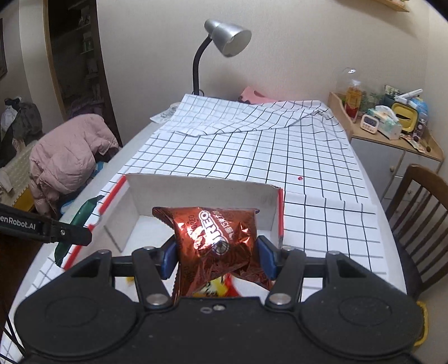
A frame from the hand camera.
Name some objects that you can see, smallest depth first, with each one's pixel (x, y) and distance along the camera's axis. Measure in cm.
1. red yellow snack package: [212, 243], 12.0 cm
2. white cardboard box: [126, 224], 37.2 cm
3. silver desk lamp: [230, 39], 57.0 cm
4. tissue box: [391, 129], 61.3 cm
5. checkered tablecloth: [300, 148], 61.9 cm
6. white digital clock: [369, 123], 65.8 cm
7. plastic bottle: [353, 94], 66.2 cm
8. white cabinet: [380, 161], 67.8 cm
9. pink jacket: [63, 160], 80.0 cm

